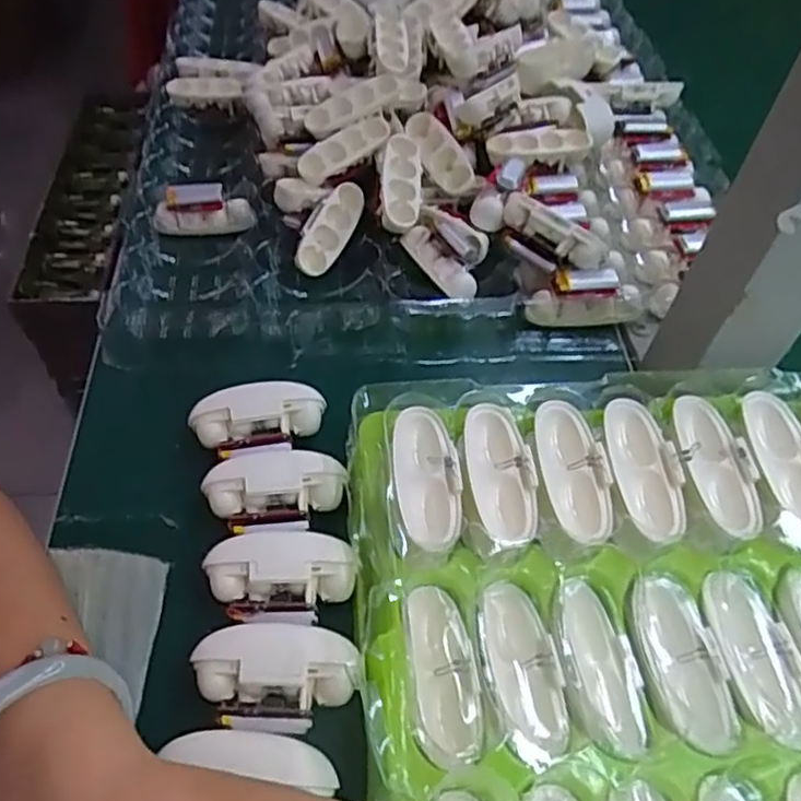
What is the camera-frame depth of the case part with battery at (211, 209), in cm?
44.6
